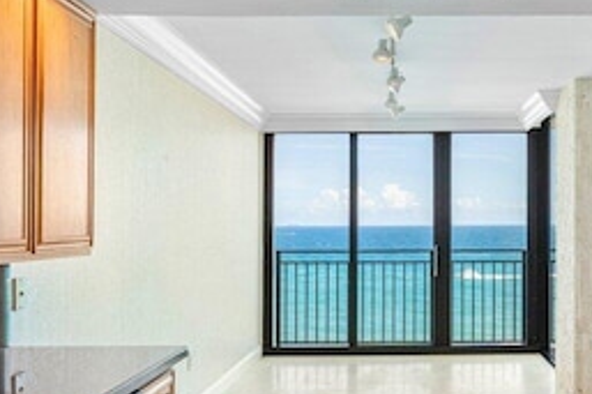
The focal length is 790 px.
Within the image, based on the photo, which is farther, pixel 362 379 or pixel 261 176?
pixel 261 176

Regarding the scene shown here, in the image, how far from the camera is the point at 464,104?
23.6 feet

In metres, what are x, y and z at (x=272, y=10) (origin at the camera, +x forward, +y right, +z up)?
(3.05, -0.07, 0.70)

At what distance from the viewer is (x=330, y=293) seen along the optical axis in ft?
27.1

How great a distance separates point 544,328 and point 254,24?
4717mm

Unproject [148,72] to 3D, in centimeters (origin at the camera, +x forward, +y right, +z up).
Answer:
(480, -83, 72)

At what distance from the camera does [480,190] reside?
7.96 m

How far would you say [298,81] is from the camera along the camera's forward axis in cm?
626

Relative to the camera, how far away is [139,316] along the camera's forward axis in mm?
4559

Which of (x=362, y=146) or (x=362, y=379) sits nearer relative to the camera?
(x=362, y=379)

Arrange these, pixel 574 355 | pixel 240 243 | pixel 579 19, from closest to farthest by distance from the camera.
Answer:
pixel 579 19 → pixel 574 355 → pixel 240 243

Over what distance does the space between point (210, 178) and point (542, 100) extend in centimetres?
280

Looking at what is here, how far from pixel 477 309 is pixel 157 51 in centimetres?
468

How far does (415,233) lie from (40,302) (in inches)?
203

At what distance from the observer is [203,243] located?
235 inches

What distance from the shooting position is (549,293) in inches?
297

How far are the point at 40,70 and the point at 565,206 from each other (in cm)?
443

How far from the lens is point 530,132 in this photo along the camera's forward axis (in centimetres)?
771

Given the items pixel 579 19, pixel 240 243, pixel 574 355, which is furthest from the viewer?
pixel 240 243

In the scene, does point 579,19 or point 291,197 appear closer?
point 579,19

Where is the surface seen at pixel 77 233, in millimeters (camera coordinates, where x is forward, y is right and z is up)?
(3025, -781, -137)

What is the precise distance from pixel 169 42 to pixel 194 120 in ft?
3.32

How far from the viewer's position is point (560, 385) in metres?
6.08
